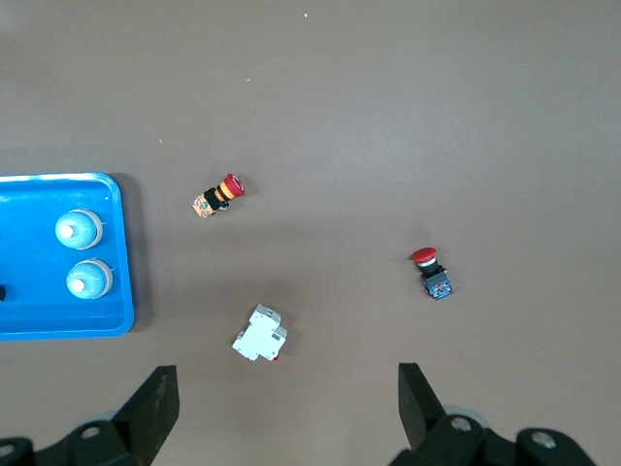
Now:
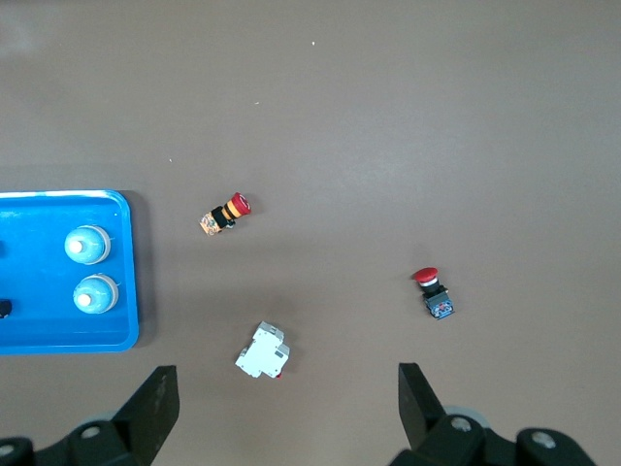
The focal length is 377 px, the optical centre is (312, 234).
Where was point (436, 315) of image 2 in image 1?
[434, 295]
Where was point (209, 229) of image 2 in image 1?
[202, 211]
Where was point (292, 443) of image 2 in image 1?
[291, 424]
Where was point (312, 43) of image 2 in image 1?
[305, 15]
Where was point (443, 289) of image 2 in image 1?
[442, 269]
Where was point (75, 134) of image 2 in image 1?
[61, 115]
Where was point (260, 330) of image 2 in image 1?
[256, 313]
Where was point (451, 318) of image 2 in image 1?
[450, 299]
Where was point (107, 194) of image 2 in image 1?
[97, 177]
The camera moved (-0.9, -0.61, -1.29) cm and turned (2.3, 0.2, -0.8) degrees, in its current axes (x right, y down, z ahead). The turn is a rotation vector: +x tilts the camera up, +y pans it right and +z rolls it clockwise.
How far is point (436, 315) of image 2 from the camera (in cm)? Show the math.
In image 1: (434, 295)
Lens distortion: small
Corrected for the turn = (434, 295) rotated by (-2.3, -0.2, 0.8) degrees = (432, 312)
Shift in x = 432 - 436 = -4 px, too small to triangulate
Depth ≈ 59.5 cm
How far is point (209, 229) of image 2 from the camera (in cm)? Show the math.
In image 1: (202, 211)
Lens distortion: small
Corrected for the turn = (202, 211) rotated by (-2.3, -0.2, 0.8) degrees = (201, 225)
Shift in x = 201 - 209 = -8 px, too small to triangulate
Depth ≈ 58.9 cm
